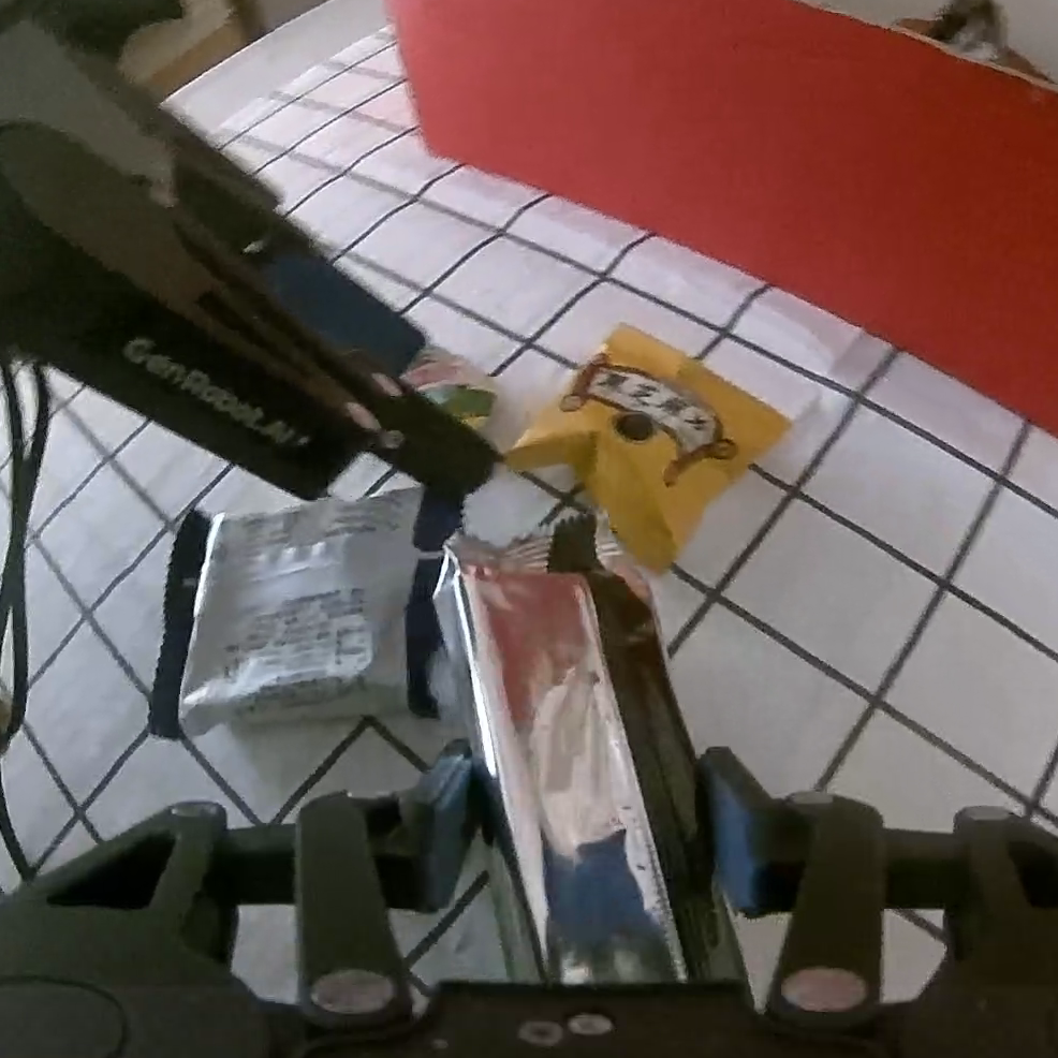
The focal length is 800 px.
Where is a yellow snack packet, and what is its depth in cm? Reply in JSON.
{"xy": [654, 432], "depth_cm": 19.3}
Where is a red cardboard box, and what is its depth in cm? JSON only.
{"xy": [702, 74], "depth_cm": 18.7}
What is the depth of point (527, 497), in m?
0.214
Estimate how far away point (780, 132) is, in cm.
18.9
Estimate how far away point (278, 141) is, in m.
0.325
